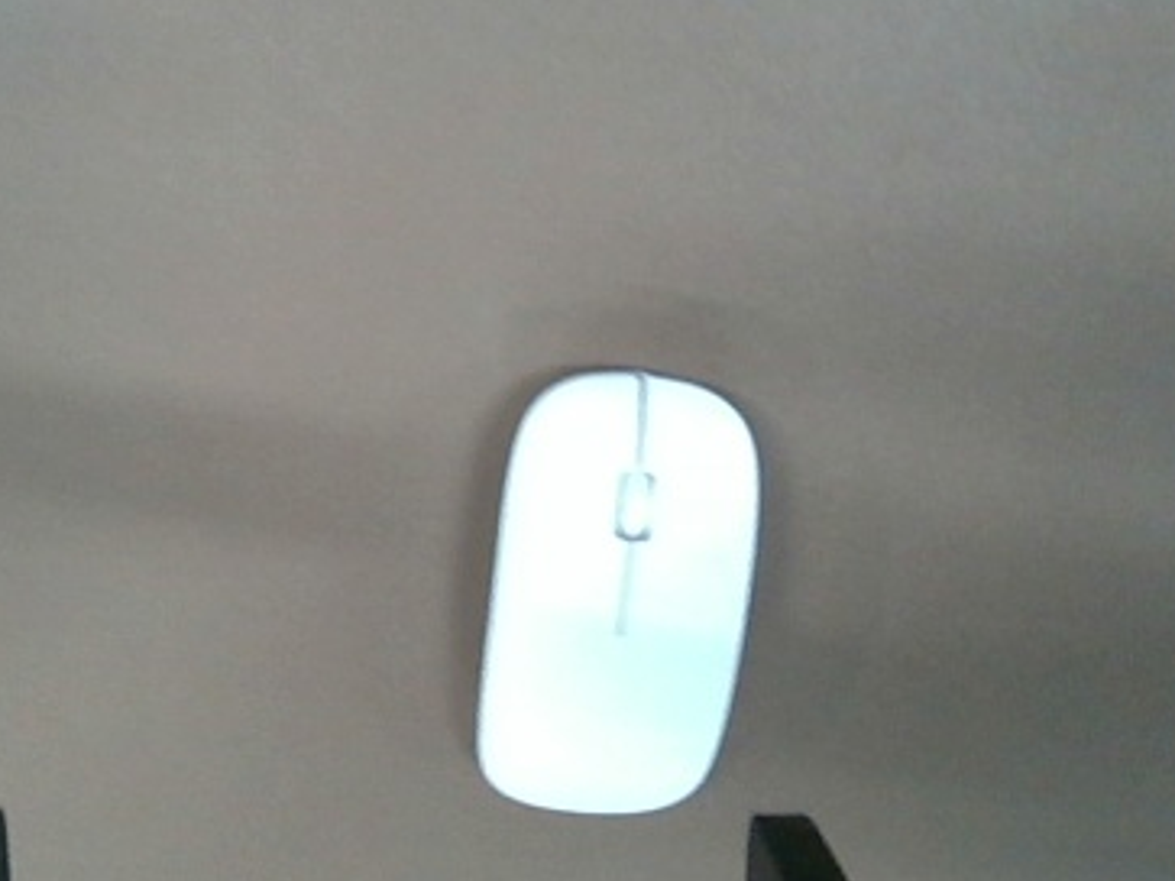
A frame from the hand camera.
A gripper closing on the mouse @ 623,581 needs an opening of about 57 mm.
